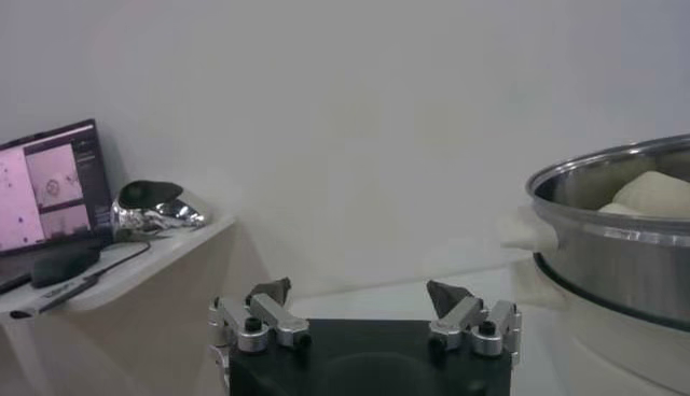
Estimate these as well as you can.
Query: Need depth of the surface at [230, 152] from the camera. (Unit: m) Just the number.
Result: 0.712
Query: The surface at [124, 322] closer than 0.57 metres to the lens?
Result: No.
